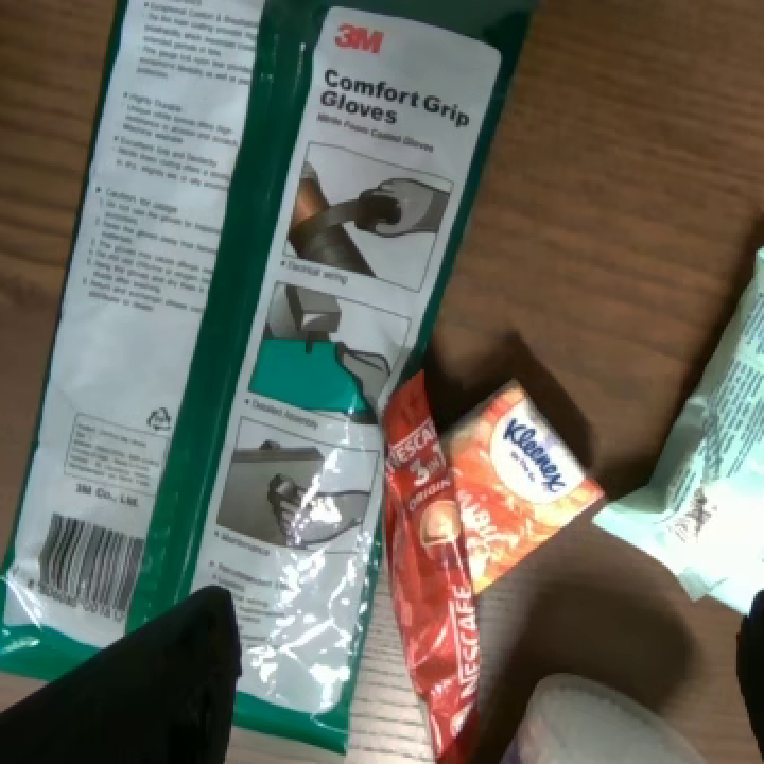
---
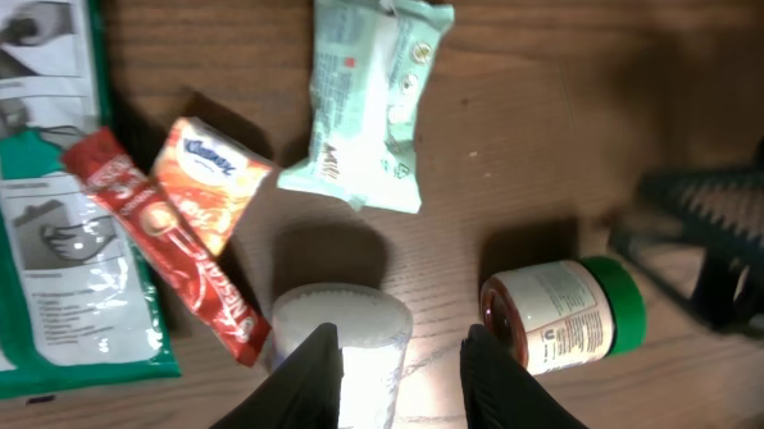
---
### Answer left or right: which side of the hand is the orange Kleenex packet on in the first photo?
right

